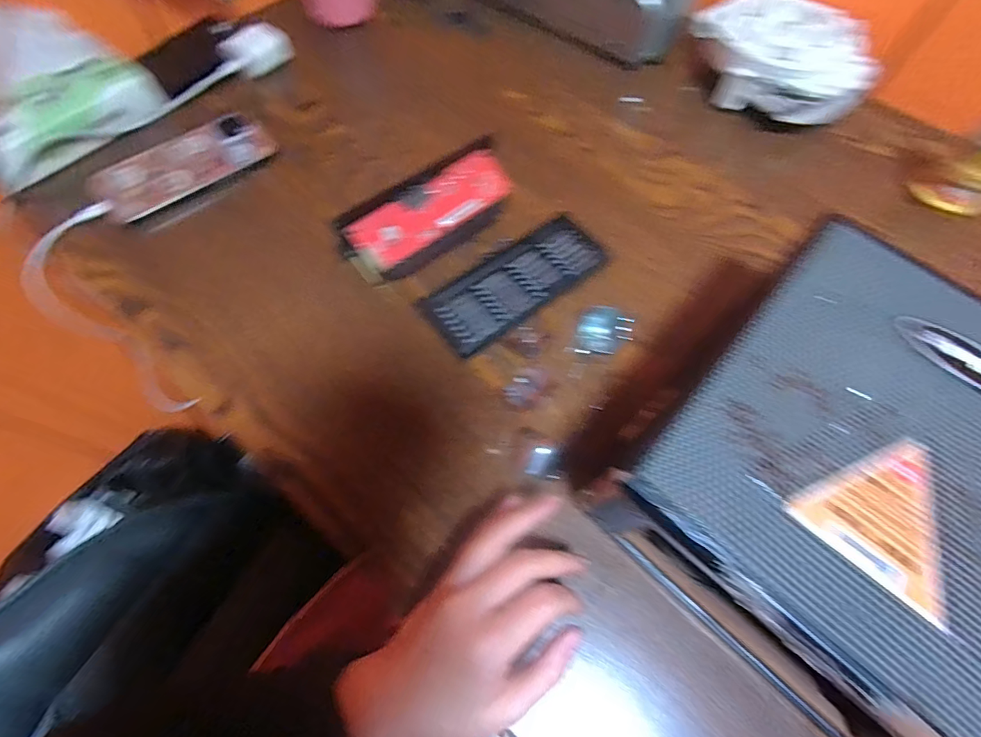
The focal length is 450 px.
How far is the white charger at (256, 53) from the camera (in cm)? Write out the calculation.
Opposite edges: (228, 61), (281, 29)
Real span ≈ 6.4 cm
Apparent span = sqrt((281 - 228)^2 + (61 - 29)^2) = 62 px
Distance = focal length * real span / apparent span = 450 * 6.4 / 62 = 46.5 cm
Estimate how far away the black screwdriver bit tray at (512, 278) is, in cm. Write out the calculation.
Opposite edges: (438, 333), (588, 233)
Real span ≈ 14.6 cm
Apparent span = sqrt((588 - 438)^2 + (333 - 233)^2) = 180 px
Distance = focal length * real span / apparent span = 450 * 14.6 / 180 = 36.5 cm
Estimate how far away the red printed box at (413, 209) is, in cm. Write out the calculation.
Opposite edges: (346, 258), (505, 170)
Real span ≈ 14.6 cm
Apparent span = sqrt((505 - 346)^2 + (258 - 170)^2) = 182 px
Distance = focal length * real span / apparent span = 450 * 14.6 / 182 = 36.1 cm
